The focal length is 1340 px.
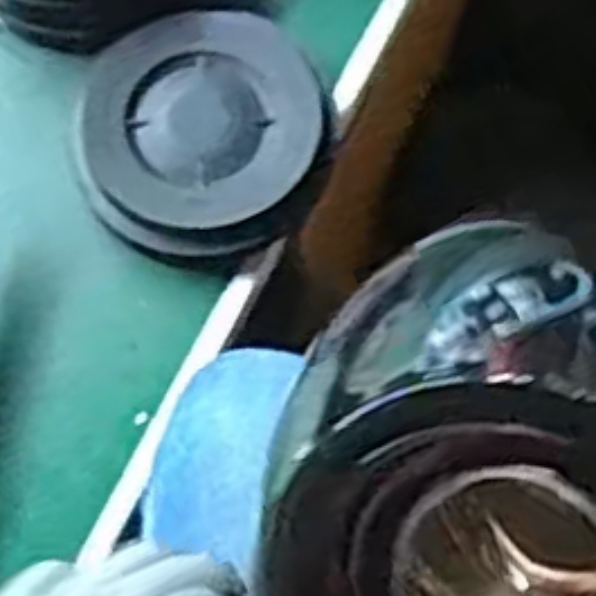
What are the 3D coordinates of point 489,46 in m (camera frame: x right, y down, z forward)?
(0.132, -0.175, 0.922)

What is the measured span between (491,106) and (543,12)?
0.074 meters

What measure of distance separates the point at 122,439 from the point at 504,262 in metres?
0.306

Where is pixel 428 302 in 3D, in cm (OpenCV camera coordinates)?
(3.1, 0.1, 32.0)

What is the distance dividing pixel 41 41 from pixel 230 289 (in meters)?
0.158

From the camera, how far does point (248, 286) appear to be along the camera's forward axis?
618 mm

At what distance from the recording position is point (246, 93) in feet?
2.007

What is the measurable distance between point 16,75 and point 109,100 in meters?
0.064

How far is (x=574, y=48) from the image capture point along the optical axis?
92.7cm

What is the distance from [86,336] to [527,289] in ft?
1.074

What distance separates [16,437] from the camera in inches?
23.58

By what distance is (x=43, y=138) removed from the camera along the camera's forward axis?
635 mm

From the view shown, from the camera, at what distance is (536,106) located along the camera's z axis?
93.3 centimetres

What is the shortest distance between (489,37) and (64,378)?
0.449 m

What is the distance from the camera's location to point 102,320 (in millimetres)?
612

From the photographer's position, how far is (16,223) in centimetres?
62.9

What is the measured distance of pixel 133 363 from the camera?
609 millimetres

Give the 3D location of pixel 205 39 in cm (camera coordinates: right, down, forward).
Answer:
(-4.3, -12.0, 61.9)
